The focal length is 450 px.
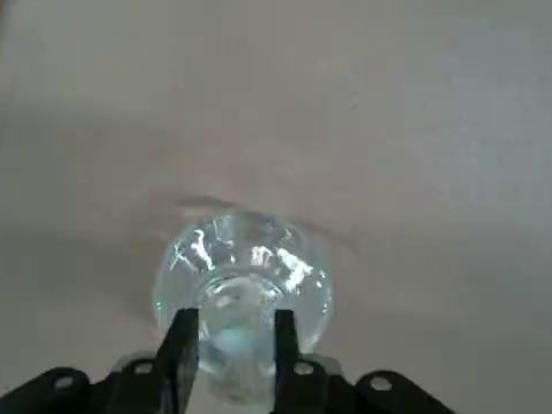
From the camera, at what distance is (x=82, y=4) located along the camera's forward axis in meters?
0.207

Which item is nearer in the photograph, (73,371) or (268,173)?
(73,371)

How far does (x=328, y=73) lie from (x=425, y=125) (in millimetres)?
58

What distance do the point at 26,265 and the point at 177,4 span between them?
0.155 meters

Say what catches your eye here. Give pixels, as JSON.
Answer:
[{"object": "clear glass alcohol lamp", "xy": [241, 299]}]

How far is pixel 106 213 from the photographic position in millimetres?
227

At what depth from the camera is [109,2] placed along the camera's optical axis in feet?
0.683

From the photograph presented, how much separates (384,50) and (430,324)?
5.96 inches

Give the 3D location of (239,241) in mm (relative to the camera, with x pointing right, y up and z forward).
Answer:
(-17, -16, 200)

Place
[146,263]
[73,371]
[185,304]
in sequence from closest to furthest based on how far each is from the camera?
[73,371], [185,304], [146,263]

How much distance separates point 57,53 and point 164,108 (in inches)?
2.27

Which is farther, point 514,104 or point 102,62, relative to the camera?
point 514,104

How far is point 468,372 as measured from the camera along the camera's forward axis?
262 mm

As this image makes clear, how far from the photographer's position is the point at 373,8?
0.721 ft

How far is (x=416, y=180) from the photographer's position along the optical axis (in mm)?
238

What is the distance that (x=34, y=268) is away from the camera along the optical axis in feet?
0.750

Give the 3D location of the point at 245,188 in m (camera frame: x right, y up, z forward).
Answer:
(-0.016, 0.010, 0.231)

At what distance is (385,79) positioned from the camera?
0.744 ft
